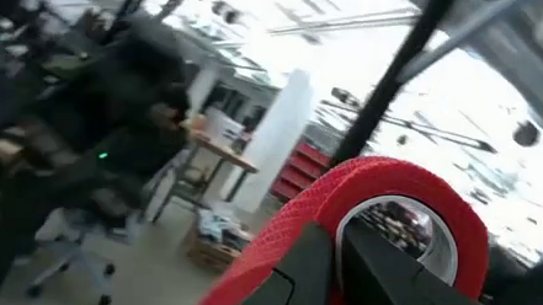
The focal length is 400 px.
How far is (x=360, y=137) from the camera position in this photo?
626 millimetres

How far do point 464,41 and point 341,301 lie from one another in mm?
574

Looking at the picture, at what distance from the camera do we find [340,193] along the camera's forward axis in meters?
0.10

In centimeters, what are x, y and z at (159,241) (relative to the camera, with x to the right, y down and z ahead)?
(-98.9, 79.3, 356.2)

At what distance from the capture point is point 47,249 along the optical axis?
104.39 inches

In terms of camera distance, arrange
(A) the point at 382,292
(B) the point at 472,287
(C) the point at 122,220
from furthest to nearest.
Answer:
(C) the point at 122,220
(B) the point at 472,287
(A) the point at 382,292

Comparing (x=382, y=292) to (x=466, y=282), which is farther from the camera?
(x=466, y=282)

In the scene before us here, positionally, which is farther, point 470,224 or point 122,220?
point 122,220

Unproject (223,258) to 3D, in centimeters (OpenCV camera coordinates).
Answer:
(-42.4, 94.9, 354.6)

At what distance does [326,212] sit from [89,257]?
9.883 feet

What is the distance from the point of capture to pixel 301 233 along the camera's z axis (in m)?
0.09

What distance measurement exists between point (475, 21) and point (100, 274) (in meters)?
2.69

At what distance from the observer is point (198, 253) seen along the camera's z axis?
3554 mm

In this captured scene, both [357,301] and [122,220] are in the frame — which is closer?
[357,301]

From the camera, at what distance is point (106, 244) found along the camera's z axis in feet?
10.12

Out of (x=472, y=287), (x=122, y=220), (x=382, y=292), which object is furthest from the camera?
(x=122, y=220)

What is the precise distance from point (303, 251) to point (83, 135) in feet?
1.04

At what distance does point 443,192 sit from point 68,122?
0.33 meters

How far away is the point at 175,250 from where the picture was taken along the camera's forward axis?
3.56 metres

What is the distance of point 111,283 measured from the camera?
2.66 meters

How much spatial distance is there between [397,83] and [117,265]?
108.85 inches

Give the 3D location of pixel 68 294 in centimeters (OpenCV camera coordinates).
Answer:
(-119.8, 84.1, 237.7)

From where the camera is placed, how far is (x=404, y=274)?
69 millimetres
